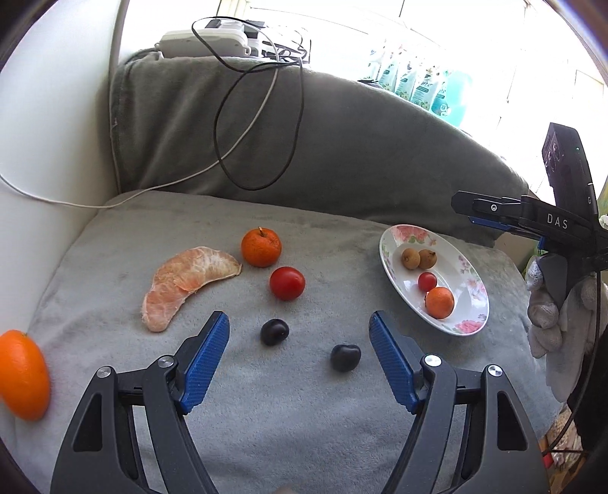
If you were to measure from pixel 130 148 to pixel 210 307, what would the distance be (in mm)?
251

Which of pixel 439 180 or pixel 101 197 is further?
pixel 439 180

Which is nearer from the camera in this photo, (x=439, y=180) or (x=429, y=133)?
(x=429, y=133)

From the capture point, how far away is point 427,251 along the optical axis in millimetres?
279

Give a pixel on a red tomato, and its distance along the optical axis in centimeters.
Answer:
(287,283), 20.5 centimeters

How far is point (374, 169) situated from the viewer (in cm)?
31.6

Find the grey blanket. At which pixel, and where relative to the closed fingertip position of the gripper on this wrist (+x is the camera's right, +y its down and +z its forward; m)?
(266, 418), offset (-0.023, 0.081, 0.002)

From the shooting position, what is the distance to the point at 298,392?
0.154 m

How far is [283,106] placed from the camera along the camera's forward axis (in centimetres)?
24.5

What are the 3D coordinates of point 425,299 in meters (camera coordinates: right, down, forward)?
(0.147, 0.054, 0.240)

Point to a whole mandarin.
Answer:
(262, 247)

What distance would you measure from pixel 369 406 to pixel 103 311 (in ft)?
0.795

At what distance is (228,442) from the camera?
0.112m

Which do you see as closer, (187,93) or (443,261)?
(187,93)

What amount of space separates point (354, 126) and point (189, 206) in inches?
9.46

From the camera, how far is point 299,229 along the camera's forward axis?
0.293m

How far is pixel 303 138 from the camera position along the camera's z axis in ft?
0.913

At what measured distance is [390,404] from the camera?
15.4cm

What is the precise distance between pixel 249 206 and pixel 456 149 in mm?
343

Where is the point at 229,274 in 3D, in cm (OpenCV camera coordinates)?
(-6.6, 2.0, 21.6)

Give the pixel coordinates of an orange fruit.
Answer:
[23,374]

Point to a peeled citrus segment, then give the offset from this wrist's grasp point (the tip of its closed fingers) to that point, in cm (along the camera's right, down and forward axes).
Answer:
(186, 281), offset (-9.7, -1.0, 5.4)
